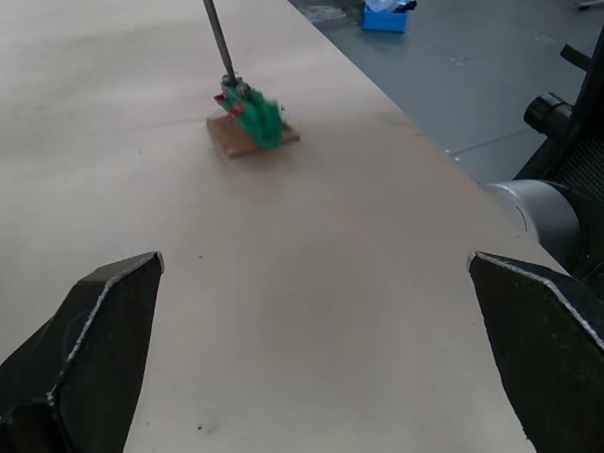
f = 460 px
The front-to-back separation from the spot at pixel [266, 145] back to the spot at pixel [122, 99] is 1.5 inches.
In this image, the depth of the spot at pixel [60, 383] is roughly 2.2 inches.
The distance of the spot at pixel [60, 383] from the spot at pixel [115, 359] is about 0.6 inches.
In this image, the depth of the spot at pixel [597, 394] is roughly 2.5 inches.
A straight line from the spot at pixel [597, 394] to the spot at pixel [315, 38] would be 9.2 inches long.
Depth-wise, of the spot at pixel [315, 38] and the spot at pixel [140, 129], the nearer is the spot at pixel [140, 129].
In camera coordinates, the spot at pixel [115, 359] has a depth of 2.8 inches.
